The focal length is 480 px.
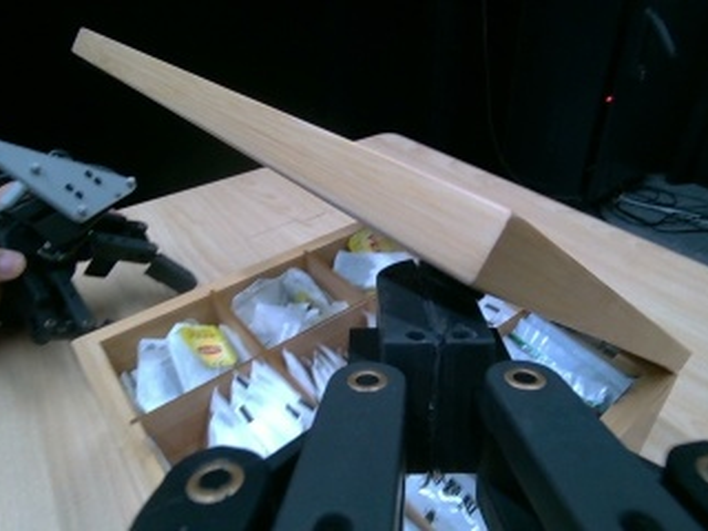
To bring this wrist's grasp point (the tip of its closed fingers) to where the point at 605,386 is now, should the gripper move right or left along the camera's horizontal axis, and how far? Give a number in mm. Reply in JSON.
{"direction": "right", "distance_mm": 105}

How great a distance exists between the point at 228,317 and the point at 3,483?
0.157 metres

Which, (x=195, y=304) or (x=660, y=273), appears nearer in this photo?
(x=195, y=304)

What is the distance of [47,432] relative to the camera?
0.311 metres

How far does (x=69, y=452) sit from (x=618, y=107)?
1661mm

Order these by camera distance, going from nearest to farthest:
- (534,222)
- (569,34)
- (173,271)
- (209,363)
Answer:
1. (209,363)
2. (173,271)
3. (534,222)
4. (569,34)

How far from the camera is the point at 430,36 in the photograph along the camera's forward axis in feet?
4.036

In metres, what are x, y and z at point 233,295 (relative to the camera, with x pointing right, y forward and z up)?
(-0.076, 0.310, -0.019)

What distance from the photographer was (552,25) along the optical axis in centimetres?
140.8

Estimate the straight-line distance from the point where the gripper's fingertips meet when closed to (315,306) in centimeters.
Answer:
19.0

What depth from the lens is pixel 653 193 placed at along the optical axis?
74.42 inches

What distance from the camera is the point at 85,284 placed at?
0.443 m

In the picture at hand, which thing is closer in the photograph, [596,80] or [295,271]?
[295,271]

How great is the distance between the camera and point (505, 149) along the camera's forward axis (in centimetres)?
170.2

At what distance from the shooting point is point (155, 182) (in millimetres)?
912

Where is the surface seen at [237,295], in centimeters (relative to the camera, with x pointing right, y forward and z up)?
(-7.3, 31.1, -1.9)

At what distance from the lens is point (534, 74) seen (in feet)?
4.961

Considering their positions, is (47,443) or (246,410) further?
(47,443)

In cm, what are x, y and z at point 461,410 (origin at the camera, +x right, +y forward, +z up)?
(1.7, 7.7, -2.3)

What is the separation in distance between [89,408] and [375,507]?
337 mm

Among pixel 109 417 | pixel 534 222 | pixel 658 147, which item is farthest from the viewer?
pixel 658 147

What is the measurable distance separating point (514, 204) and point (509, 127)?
4.107 ft

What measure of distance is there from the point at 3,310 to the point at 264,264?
20.7 cm

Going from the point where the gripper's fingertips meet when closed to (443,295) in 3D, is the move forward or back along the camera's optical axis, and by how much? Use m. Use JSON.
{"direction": "back", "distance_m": 0.019}

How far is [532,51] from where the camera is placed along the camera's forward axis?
4.867 ft

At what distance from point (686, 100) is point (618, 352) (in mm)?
2024

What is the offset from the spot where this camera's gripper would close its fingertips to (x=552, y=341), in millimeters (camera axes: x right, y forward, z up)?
(92, 142, -35)
